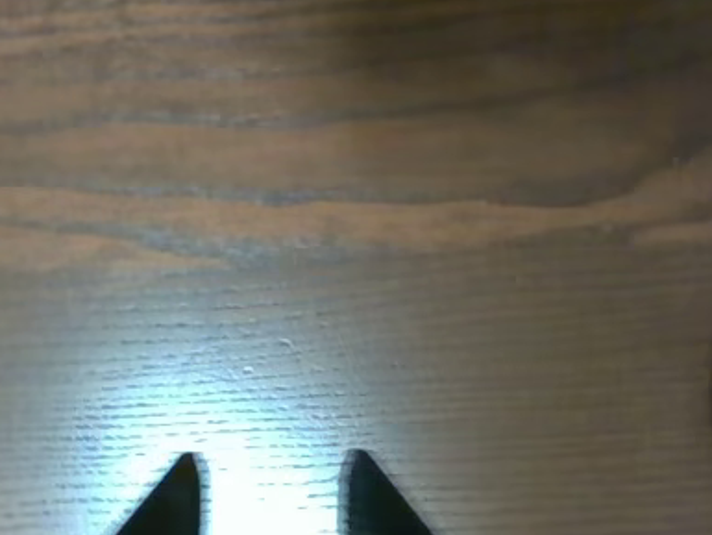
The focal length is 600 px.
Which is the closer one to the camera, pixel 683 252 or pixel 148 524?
pixel 148 524

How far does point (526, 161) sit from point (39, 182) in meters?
0.168

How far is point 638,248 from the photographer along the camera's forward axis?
218 mm

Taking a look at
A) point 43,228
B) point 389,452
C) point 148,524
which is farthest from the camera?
point 389,452

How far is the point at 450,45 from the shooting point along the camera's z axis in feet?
0.673

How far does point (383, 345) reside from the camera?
21.6cm

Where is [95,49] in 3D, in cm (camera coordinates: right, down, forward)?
(-8.9, -7.5, 19.5)

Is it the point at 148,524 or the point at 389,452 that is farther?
the point at 389,452

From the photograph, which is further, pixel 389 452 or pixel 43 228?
pixel 389 452

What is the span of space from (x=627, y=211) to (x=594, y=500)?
0.104 metres

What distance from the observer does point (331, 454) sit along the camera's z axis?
0.220 m

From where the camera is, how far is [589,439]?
226 mm

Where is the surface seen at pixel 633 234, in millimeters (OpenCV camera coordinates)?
(93, -11, 217)

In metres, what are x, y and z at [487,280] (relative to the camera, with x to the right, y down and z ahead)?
(0.044, 0.005, 0.216)

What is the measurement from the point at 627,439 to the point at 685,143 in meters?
0.104

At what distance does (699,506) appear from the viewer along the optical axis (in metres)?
0.232

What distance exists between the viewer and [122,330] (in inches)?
8.19

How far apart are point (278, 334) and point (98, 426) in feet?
0.251

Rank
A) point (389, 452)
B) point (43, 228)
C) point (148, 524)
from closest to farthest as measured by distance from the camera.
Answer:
point (148, 524)
point (43, 228)
point (389, 452)

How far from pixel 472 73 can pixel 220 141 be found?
0.285 feet

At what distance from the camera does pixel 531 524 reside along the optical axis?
0.229 m

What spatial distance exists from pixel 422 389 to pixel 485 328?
3.1cm

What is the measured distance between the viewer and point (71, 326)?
20.6 centimetres
